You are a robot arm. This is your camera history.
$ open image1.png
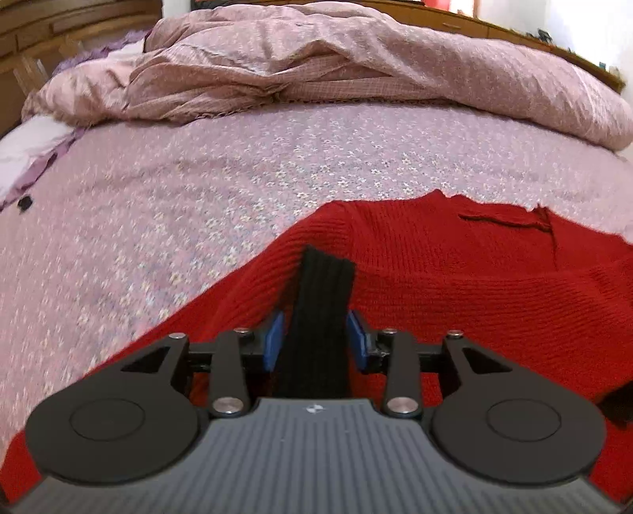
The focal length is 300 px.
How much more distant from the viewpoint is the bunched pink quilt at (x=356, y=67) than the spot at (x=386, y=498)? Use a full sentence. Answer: Along the optical axis, the bunched pink quilt at (x=356, y=67) is offset behind the spot at (x=386, y=498) by 42.3 cm.
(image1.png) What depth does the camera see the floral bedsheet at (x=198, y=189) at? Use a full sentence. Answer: The floral bedsheet at (x=198, y=189) has a depth from the camera of 30.4 cm.
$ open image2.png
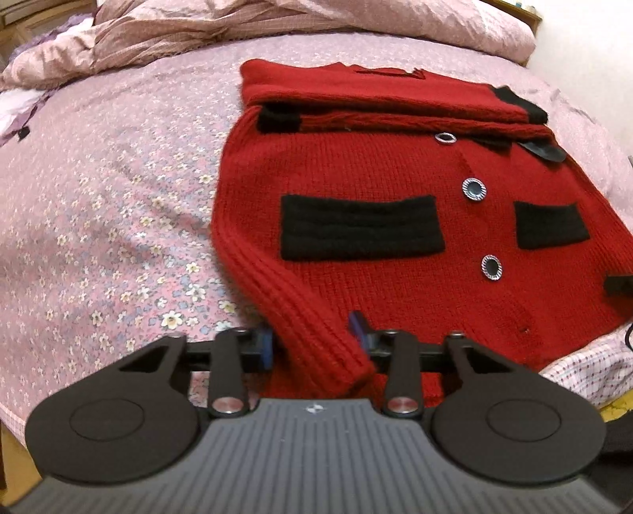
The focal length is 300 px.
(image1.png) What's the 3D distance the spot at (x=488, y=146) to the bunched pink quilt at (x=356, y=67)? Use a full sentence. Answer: The spot at (x=488, y=146) and the bunched pink quilt at (x=356, y=67) are 26.7 cm apart.
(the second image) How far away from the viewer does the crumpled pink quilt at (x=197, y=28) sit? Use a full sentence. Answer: Looking through the camera, the crumpled pink quilt at (x=197, y=28) is about 50.1 cm away.
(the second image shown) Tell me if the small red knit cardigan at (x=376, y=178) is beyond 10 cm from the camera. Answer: yes
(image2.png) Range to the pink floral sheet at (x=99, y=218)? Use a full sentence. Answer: The range from the camera to the pink floral sheet at (x=99, y=218) is 19.2 cm.
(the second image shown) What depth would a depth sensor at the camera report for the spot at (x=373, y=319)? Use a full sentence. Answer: The spot at (x=373, y=319) appears at a camera distance of 17.4 cm.
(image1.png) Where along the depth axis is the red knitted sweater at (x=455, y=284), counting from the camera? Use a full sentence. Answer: The scene depth at the red knitted sweater at (x=455, y=284) is 18.5 cm.
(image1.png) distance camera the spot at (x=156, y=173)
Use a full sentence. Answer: Looking through the camera, the spot at (x=156, y=173) is about 33.7 cm away.
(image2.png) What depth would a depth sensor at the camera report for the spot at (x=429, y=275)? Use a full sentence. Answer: From the lens, the spot at (x=429, y=275) is about 19.6 cm away.
